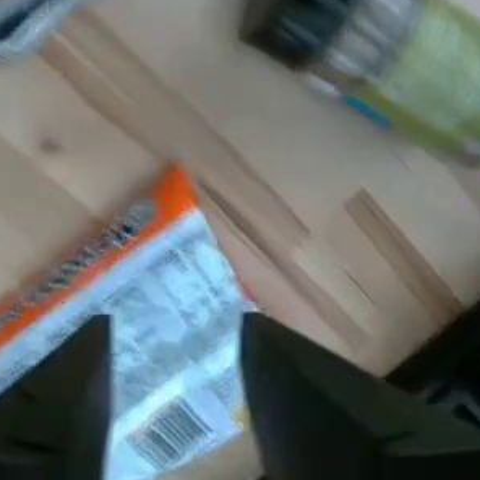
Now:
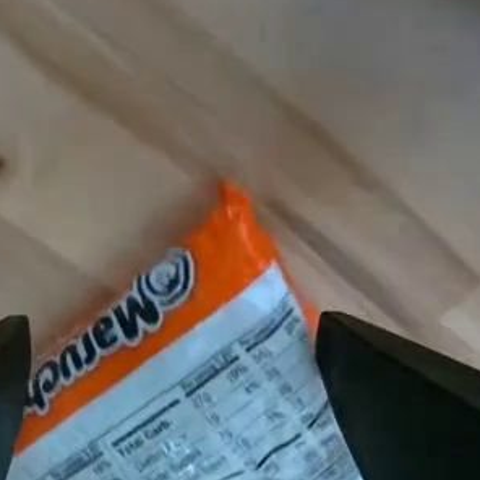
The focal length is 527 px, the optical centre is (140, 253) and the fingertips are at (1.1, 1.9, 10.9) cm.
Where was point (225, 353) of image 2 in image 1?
[171, 251]
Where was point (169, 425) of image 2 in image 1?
[137, 289]
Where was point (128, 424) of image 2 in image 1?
[114, 289]
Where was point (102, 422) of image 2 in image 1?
[104, 291]
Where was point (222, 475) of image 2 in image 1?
[166, 320]
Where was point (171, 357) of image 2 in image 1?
[141, 253]
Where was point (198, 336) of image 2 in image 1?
[157, 242]
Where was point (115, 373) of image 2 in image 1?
[109, 263]
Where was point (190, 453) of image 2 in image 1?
[149, 305]
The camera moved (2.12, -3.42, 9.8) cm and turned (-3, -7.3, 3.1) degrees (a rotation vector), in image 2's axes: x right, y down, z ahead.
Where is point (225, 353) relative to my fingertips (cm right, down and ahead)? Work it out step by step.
Match in image 1: (171, 251)
Lens distortion: small
Corrected for the turn = (171, 251) rotated by (3, 7.3, -3.1) degrees = (238, 220)
Shift in y = 220 − 353 = -133 px
Pixels from centre = 220 − 253 = -33 px
Depth = (focal length × move down − pixels from centre × move ahead) ÷ shift = (527 × (-3.42) − (-33) × 9.8) ÷ (-133) = (-1802.34 − (-323.4)) ÷ (-133) = -1478.94 ÷ (-133) = 11.1 cm
Right of the camera = (x − centre x) × depth ÷ focal length = (225 − 140) × 11.1 ÷ 527 = 1.8 cm
Down from the camera = (y − centre y) × depth ÷ focal length = (353 − 253) × 11.1 ÷ 527 = 2.1 cm
From the fingertips = (right, down, depth) − fingertips = (1.8, 2.1, 11.1) − (1.1, 1.9, 10.9) = (0.7, 0.2, 0.2) cm
Is that point where the fingertips would close? yes
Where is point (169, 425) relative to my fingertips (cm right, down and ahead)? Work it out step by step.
Match in image 1: (137, 289)
Lens distortion: small
Corrected for the turn = (137, 289) rotated by (3, 7.3, -3.1) degrees = (206, 260)
Shift in y = 260 − 425 = -165 px
Pixels from centre = 260 − 253 = 7 px
Depth = (focal length × move down − pixels from centre × move ahead) ÷ shift = (527 × (-3.42) − 7 × 9.8) ÷ (-165) = (-1802.34 − 68.6) ÷ (-165) = -1870.94 ÷ (-165) = 11.3 cm
Right of the camera = (x − centre x) × depth ÷ focal length = (169 − 140) × 11.3 ÷ 527 = 0.6 cm
Down from the camera = (y − centre y) × depth ÷ focal length = (425 − 253) × 11.3 ÷ 527 = 3.7 cm
From the fingertips = (right, down, depth) − fingertips = (0.6, 3.7, 11.3) − (1.1, 1.9, 10.9) = (-0.5, 1.8, 0.4) cm
Is that point where the fingertips would close? no
